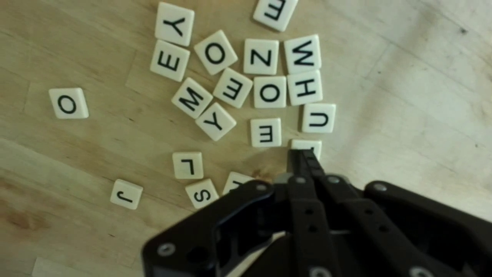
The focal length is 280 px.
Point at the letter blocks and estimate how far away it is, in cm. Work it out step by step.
Position in the image: (270, 92)
Edges: (253, 92), (286, 91)
Span in the image = sqrt((286 - 253)**2 + (92 - 91)**2) = 33 px
Actual span ~ 1.9 cm
Depth = focal length * actual span / span in the image = 280 * 1.9 / 33 = 16.1 cm
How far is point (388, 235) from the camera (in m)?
0.085
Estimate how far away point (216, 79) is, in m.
0.166
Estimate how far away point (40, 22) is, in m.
0.156
